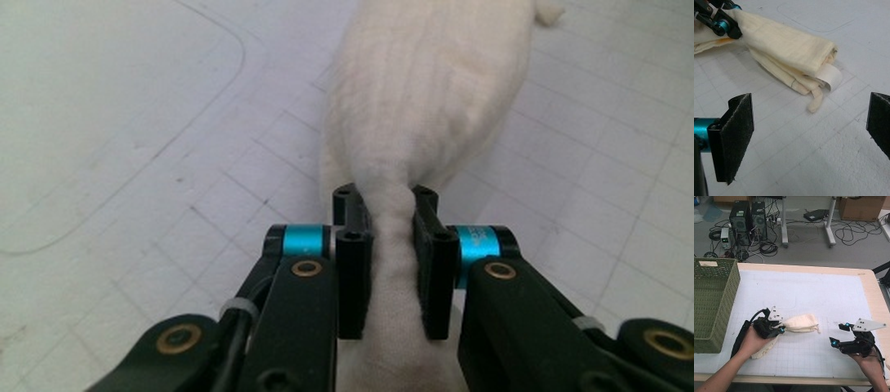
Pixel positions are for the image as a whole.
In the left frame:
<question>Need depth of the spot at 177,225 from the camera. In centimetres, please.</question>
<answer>14.2 cm</answer>
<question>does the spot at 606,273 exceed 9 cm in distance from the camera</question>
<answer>yes</answer>
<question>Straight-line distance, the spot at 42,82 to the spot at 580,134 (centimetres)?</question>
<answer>25.9 cm</answer>
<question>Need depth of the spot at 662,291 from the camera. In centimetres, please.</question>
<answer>12.0 cm</answer>
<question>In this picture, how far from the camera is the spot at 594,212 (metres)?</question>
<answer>0.134 m</answer>
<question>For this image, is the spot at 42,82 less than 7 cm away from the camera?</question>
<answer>no</answer>
